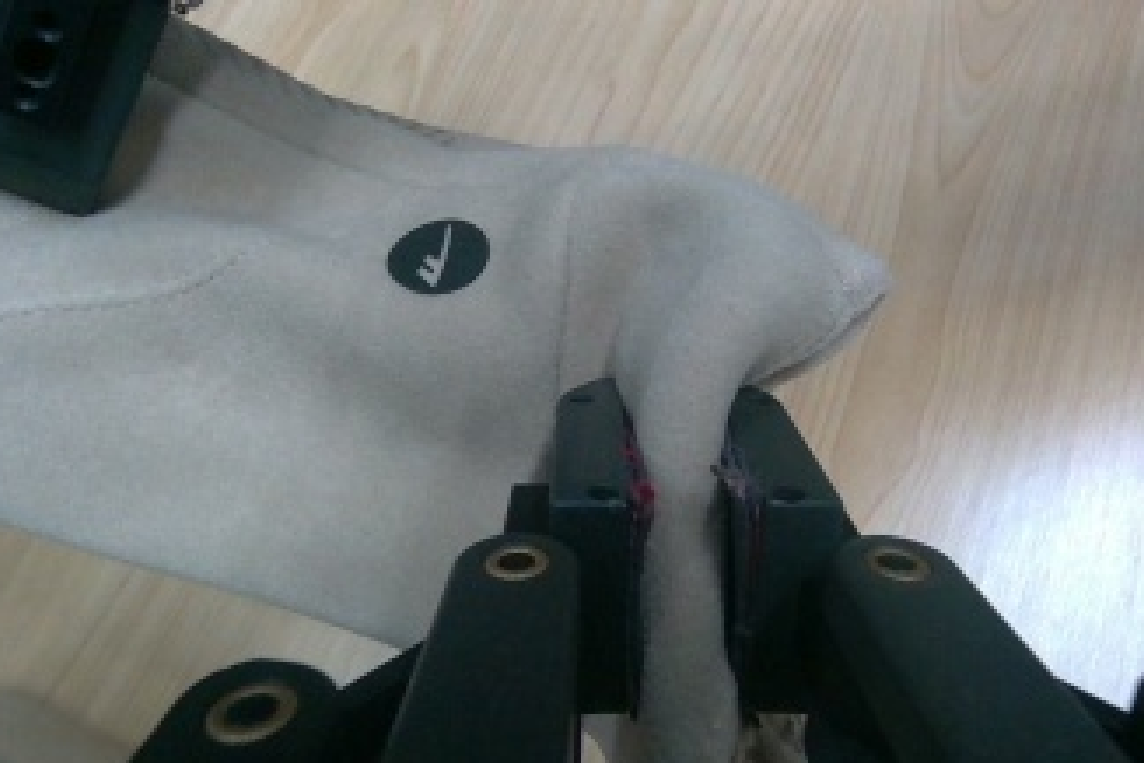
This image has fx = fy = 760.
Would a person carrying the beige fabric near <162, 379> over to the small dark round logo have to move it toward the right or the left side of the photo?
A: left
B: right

B

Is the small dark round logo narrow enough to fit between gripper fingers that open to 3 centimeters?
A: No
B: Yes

B

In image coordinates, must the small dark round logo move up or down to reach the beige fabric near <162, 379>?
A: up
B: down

B

